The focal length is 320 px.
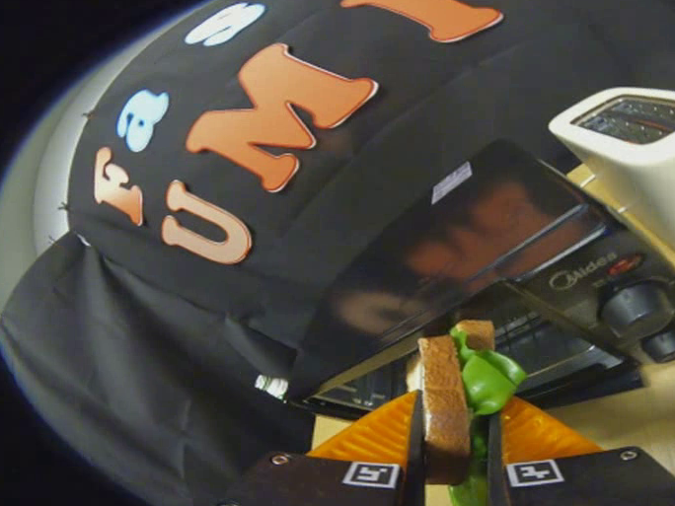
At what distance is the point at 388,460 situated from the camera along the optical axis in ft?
0.26

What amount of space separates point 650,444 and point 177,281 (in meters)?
1.38

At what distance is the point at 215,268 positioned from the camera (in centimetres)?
108.3

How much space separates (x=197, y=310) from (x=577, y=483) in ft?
4.54

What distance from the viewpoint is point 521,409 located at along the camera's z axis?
93mm

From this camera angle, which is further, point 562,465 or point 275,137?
point 275,137

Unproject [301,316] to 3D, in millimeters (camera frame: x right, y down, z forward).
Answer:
(-140, 254, 1160)

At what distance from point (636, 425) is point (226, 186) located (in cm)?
97.7

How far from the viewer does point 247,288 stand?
3.659ft

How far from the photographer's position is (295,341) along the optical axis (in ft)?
4.20

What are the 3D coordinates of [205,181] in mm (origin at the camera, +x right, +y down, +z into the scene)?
(-398, -232, 865)

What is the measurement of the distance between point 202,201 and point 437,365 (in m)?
0.94

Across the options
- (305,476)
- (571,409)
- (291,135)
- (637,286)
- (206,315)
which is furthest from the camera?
(206,315)

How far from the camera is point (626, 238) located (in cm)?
8.1

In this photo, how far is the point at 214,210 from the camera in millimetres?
921

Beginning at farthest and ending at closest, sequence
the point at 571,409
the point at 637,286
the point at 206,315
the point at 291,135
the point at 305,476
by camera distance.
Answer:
the point at 206,315
the point at 291,135
the point at 571,409
the point at 637,286
the point at 305,476

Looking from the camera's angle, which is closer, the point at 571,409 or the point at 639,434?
the point at 639,434

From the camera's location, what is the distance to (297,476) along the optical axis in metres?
0.07

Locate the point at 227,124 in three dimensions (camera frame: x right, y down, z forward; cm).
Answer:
(-31.6, -37.1, 74.7)

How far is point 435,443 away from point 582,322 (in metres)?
0.09

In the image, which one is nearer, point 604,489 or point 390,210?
point 604,489

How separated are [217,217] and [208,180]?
13.6 centimetres

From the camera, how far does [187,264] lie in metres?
1.11
